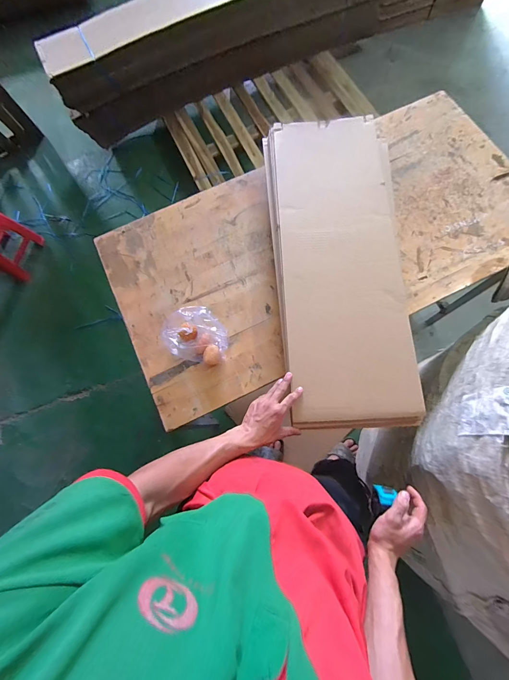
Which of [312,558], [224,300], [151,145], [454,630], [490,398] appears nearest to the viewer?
[312,558]

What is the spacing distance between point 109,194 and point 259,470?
1820mm

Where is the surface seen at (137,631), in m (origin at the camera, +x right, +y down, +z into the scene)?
(-0.076, 0.189, 0.195)

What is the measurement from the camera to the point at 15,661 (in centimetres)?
15.5

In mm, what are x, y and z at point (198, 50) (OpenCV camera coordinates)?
(-311, -1611, 1676)

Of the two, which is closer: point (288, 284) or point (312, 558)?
point (312, 558)

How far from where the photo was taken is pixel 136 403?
4.823 ft

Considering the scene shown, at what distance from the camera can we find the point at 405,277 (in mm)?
796

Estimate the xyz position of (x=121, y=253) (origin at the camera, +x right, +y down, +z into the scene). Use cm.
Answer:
(-37.8, -24.5, 85.7)

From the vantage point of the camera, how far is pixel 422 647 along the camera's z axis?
125.4cm

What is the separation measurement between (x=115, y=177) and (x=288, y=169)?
1.411m

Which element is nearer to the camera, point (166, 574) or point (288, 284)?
point (166, 574)

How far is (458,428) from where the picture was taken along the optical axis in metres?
0.650

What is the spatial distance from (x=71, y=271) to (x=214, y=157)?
1.013 meters

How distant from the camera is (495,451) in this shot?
56.8cm

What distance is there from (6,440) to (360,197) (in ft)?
5.538

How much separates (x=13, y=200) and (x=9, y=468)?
1.462 metres

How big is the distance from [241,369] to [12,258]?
5.164 ft

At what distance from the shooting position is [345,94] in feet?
5.575

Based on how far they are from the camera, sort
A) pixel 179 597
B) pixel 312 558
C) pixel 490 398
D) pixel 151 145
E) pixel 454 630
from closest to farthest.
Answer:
1. pixel 179 597
2. pixel 312 558
3. pixel 490 398
4. pixel 454 630
5. pixel 151 145

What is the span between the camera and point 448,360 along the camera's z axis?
34.02 inches

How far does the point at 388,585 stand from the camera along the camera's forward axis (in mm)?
465

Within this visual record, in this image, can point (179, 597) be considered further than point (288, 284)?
No
